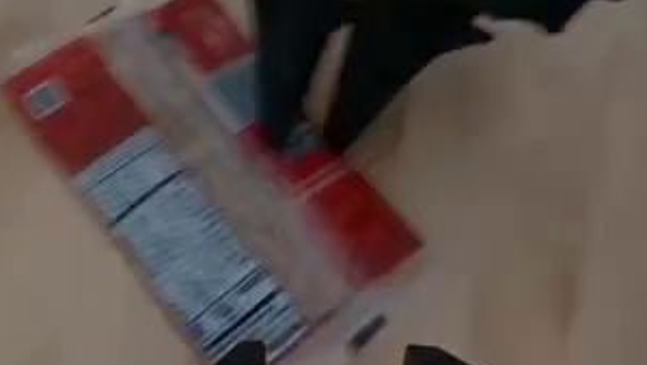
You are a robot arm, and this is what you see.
Question: Is it more than 70 centimetres from the camera to the point at (447, 340)? (Y/N)
Answer: N

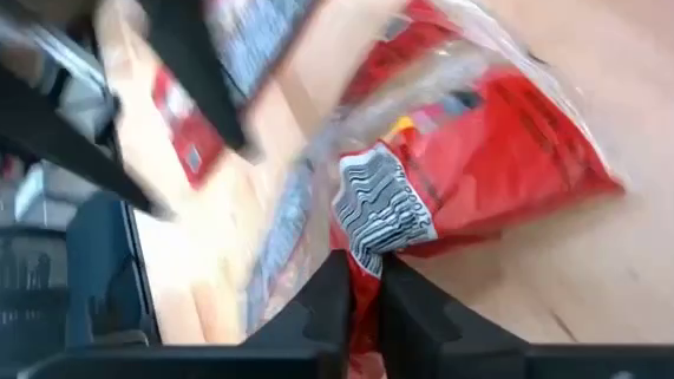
Question: Is it more than 20 centimetres from the camera to the point at (509, 252)? (Y/N)
Answer: N

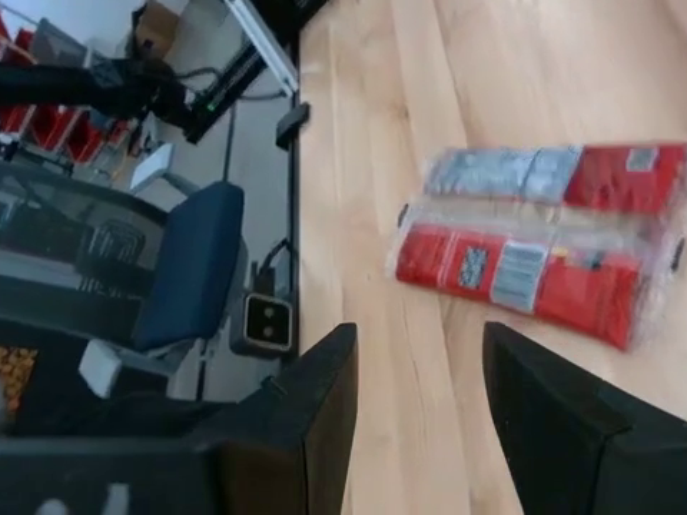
Question: Is it more than 10 centimetres from the camera to the point at (447, 384)? (Y/N)
Answer: Y

